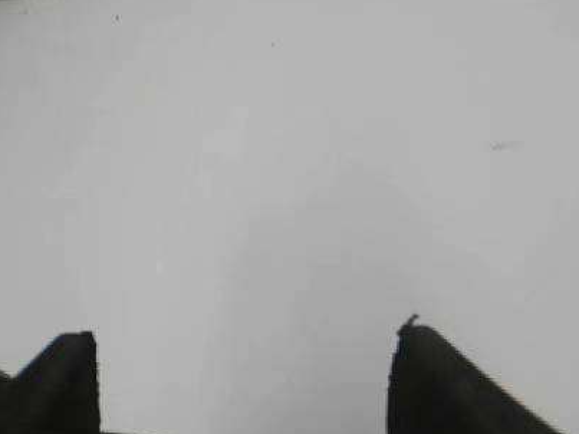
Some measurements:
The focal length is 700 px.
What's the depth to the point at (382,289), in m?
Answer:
Roughly 0.358 metres
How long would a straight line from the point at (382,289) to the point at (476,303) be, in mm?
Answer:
Roughly 46 millimetres
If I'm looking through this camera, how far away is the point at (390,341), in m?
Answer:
Roughly 0.345 metres
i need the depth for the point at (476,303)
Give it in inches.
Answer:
Roughly 14.0 inches
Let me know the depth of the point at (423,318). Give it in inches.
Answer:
Roughly 13.8 inches
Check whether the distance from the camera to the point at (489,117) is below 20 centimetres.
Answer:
No
